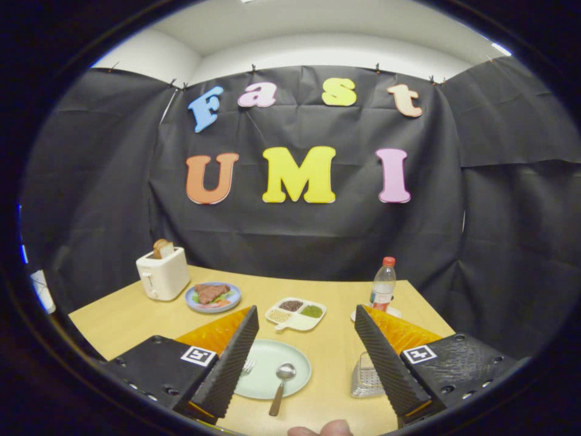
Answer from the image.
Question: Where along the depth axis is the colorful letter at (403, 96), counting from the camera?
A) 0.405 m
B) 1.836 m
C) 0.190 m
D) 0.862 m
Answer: D

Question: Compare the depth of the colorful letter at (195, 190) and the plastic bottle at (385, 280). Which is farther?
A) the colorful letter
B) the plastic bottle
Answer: A

